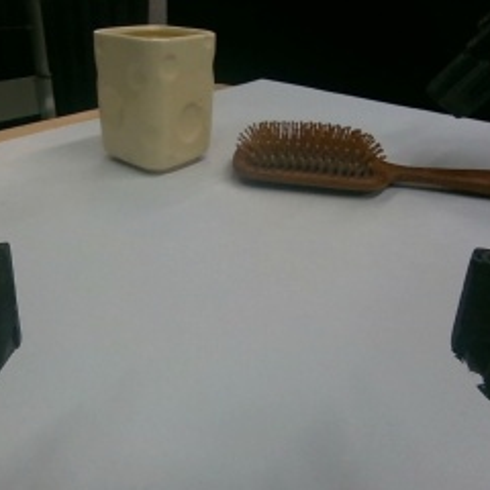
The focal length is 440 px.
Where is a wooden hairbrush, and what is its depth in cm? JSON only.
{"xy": [325, 156], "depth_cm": 34.8}
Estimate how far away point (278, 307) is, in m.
0.240
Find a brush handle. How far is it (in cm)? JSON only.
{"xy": [486, 182], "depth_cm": 36.1}
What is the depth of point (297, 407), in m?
0.185
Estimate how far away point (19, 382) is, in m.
0.191
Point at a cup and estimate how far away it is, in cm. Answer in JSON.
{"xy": [154, 58], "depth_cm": 33.5}
